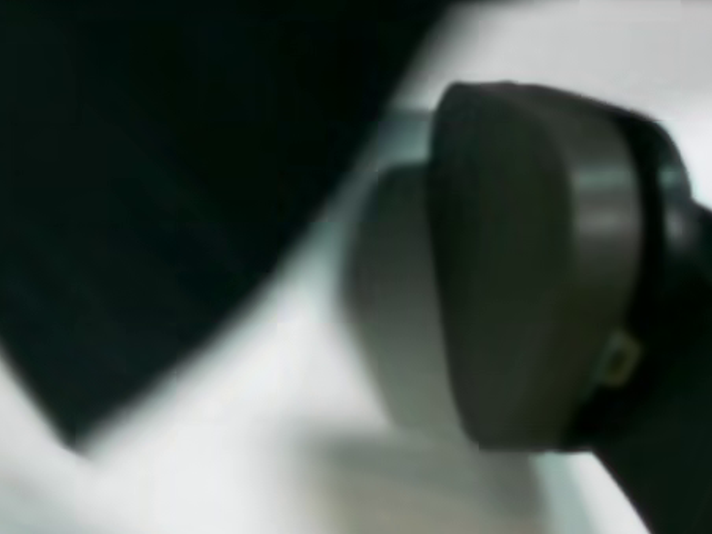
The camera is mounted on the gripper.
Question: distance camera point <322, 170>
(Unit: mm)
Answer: Close to 132 mm.

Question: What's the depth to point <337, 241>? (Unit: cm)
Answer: Roughly 13.0 cm from the viewpoint.

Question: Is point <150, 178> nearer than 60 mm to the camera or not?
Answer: No.

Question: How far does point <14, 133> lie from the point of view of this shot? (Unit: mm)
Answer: Its depth is about 132 mm.

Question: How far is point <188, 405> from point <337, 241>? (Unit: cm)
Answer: Straight line: 3.3 cm.

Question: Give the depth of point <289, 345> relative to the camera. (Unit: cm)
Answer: 12.8 cm, roughly.

